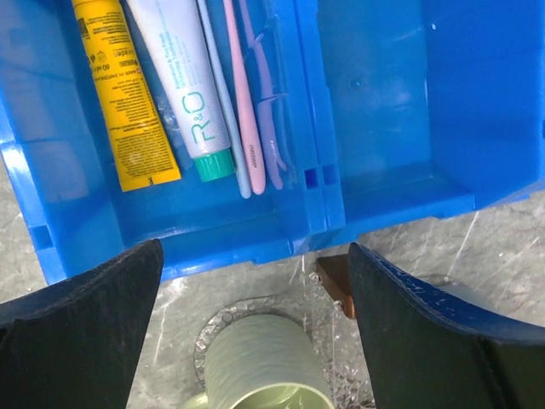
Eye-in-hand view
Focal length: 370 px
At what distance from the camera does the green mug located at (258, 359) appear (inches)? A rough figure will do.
11

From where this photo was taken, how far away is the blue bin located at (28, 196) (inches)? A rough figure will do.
7

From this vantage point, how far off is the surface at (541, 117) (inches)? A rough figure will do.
9

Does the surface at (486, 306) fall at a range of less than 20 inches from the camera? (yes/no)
Yes

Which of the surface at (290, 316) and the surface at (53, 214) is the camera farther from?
surface at (290, 316)

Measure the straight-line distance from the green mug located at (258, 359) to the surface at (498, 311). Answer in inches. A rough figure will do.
11

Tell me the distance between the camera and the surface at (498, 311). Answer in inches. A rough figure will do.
16

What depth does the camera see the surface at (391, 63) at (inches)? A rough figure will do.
12

